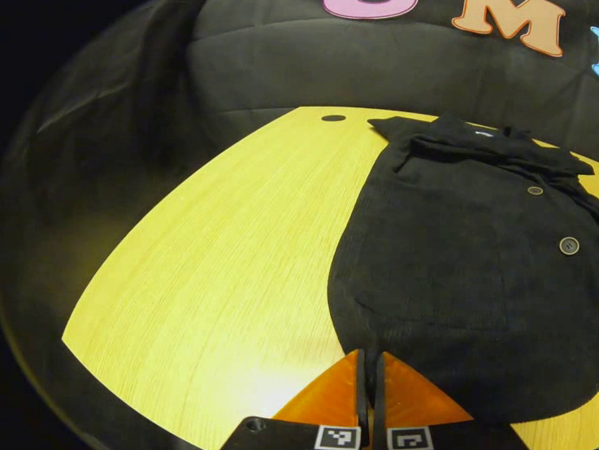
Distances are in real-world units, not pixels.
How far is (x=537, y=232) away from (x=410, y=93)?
578 millimetres

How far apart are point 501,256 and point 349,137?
1.068 feet

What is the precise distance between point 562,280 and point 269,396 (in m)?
0.244

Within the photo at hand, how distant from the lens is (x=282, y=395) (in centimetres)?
11.8

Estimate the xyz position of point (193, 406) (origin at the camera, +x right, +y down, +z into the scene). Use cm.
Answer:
(-8.0, 12.2, 11.5)

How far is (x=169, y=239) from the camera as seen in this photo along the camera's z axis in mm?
252

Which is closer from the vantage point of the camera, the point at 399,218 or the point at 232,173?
the point at 399,218

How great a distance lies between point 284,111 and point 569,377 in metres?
0.837

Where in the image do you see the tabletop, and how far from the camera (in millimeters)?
[221,277], 201 millimeters

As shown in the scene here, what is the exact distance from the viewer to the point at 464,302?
138mm

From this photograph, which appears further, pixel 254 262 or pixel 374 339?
pixel 254 262

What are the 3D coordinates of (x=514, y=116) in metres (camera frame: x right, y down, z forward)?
(0.537, -0.362, 0.453)

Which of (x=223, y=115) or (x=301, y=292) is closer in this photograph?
(x=301, y=292)

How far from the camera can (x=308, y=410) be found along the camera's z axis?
0.076m

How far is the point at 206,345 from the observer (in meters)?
0.152

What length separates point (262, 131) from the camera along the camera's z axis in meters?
0.488

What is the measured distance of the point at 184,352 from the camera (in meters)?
0.149

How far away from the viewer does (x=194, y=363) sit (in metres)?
0.141
